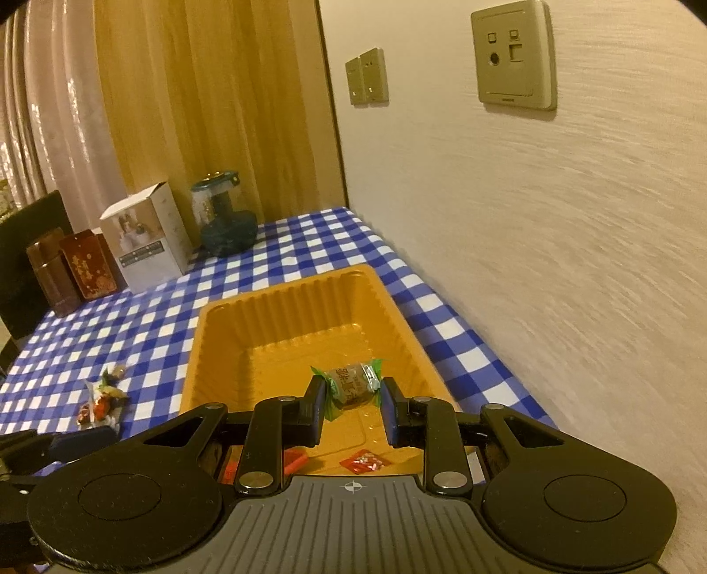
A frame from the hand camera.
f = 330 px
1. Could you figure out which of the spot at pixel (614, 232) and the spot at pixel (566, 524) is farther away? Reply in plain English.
When the spot at pixel (614, 232) and the spot at pixel (566, 524) are compared by camera distance, the farther is the spot at pixel (614, 232).
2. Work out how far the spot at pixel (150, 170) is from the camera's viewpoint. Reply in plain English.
The estimated depth of the spot at pixel (150, 170) from the camera is 23.2 inches.
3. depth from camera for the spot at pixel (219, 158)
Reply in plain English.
From where the picture was taken, the spot at pixel (219, 158) is about 24.9 inches away.
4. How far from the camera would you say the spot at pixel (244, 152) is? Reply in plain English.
The spot at pixel (244, 152) lies at roughly 25.3 inches from the camera.
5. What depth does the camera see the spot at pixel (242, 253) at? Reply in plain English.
The range from the camera to the spot at pixel (242, 253) is 25.3 inches.
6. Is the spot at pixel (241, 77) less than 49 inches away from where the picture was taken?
Yes
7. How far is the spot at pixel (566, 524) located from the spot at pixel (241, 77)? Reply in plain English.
Measured in 3D, the distance from the spot at pixel (566, 524) to the spot at pixel (241, 77) is 30.6 inches.
